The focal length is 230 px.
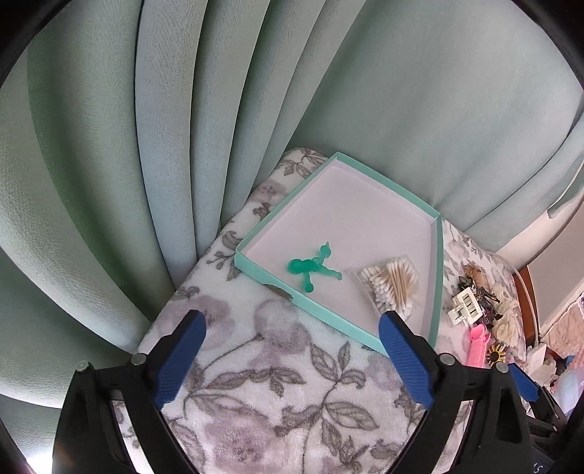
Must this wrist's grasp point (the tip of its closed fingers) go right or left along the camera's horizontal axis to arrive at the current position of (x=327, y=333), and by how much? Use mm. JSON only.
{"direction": "right", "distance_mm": 36}

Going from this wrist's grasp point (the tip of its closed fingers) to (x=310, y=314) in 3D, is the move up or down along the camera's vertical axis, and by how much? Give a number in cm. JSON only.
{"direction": "down", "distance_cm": 2.9}

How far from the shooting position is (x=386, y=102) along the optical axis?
27.7cm

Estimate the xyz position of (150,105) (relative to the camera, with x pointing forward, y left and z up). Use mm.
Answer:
(94, 84, 87)

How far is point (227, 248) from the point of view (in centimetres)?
23.7

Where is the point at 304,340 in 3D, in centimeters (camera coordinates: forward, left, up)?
(19.7, -1.3, -8.4)

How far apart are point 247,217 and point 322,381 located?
20.2cm

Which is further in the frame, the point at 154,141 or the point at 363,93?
the point at 363,93

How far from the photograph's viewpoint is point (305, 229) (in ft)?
0.921

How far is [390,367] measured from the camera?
0.194 meters

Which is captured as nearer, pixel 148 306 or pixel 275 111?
pixel 275 111

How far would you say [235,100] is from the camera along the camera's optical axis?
0.472 ft

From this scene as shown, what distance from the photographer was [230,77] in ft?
0.398

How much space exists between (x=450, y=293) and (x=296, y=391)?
272 millimetres

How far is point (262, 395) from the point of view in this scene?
158 mm

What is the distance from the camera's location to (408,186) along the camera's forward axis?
377 millimetres

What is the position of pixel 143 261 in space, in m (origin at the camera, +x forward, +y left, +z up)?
(0.193, 0.150, -0.012)

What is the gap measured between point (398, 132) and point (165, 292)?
0.425 m

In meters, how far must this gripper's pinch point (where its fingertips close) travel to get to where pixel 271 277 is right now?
0.072

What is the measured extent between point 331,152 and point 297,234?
0.217 metres

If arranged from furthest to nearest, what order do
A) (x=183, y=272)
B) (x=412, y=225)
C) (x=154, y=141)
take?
(x=412, y=225)
(x=183, y=272)
(x=154, y=141)

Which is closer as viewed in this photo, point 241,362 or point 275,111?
point 241,362

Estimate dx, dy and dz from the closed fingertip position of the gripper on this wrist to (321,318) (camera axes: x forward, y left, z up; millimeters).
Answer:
(75, -29, -31)

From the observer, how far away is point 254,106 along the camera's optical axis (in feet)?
0.588

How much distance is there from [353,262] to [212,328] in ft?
0.576

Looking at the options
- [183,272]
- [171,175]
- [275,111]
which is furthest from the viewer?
[183,272]

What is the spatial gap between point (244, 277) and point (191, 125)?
151 millimetres
